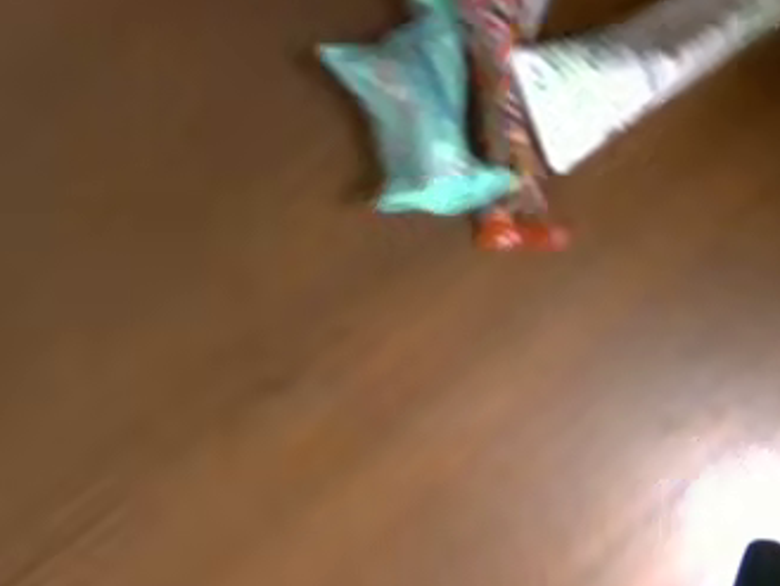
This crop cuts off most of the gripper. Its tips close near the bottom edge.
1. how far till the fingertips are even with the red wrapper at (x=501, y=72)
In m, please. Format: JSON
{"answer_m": 0.399}
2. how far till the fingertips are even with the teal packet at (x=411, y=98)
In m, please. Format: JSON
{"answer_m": 0.373}
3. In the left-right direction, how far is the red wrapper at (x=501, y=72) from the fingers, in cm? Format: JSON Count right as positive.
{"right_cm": 8.6}
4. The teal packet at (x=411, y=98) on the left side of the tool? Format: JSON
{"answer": false}
